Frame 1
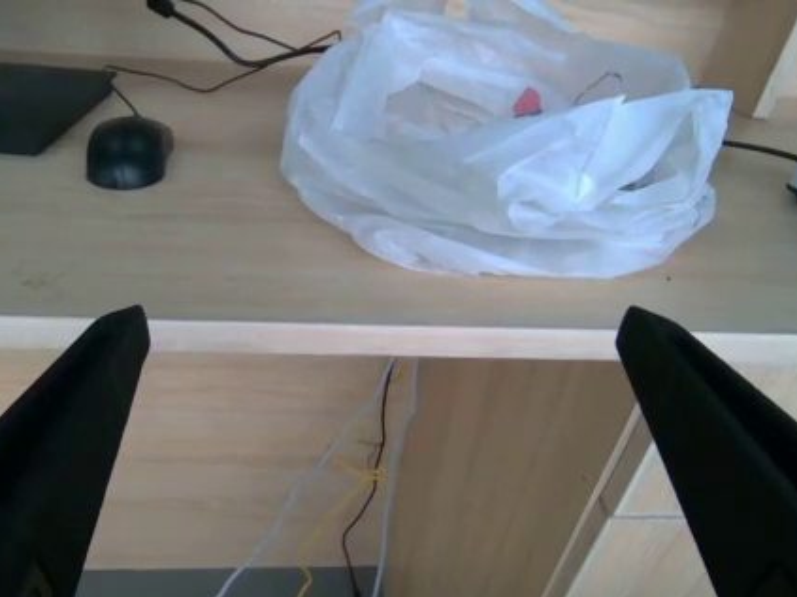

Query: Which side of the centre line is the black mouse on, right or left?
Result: Left.
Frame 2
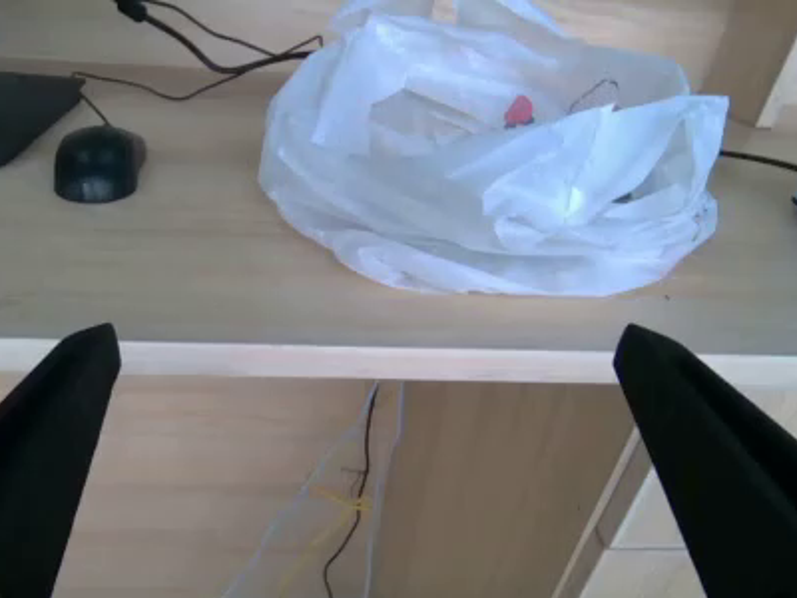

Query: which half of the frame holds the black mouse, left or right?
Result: Left.
